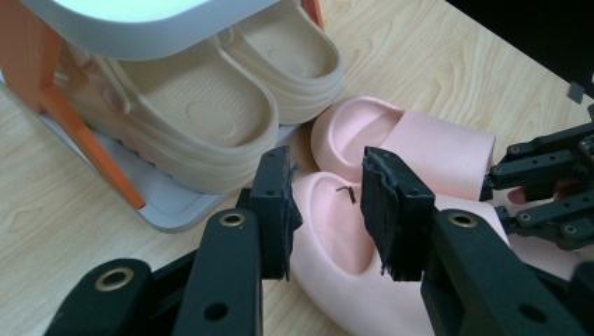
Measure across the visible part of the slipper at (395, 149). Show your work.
Real size ≈ 13.8 cm
Endpoints: (315, 124), (484, 177)
Apparent size = √((484 - 315)² + (177 - 124)²) = 177 px
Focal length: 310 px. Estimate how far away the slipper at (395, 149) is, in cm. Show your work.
Depth = focal length × real size / apparent size = 310 × 13.8 / 177 = 24.2 cm
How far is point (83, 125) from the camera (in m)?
0.170
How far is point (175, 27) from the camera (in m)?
0.084
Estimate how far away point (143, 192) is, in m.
0.217
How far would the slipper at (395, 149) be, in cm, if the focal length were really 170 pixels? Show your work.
Depth = focal length × real size / apparent size = 170 × 13.8 / 177 = 13.3 cm
